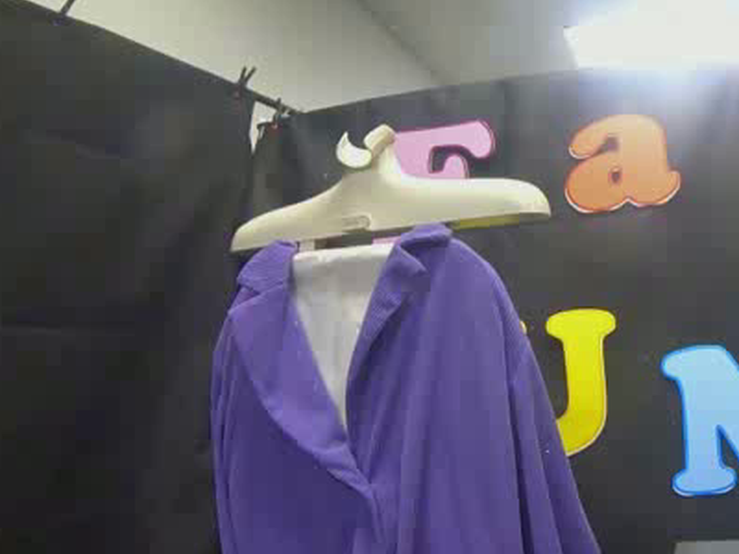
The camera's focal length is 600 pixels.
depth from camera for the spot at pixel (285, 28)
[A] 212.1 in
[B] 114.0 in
B

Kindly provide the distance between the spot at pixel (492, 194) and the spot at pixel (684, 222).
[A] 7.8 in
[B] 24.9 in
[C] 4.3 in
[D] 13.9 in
B

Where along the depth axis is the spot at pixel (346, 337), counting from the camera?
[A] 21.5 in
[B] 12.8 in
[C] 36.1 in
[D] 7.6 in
A

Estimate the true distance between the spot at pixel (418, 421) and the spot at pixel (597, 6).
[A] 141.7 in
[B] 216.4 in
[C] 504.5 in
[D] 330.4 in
A

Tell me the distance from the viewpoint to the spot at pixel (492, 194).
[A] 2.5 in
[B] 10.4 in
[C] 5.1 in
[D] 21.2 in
D

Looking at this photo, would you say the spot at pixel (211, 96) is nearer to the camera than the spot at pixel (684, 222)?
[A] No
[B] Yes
A

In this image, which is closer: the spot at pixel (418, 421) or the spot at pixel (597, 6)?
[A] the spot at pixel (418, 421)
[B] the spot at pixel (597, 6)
A

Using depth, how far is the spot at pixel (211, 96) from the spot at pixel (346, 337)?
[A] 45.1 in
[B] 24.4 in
A

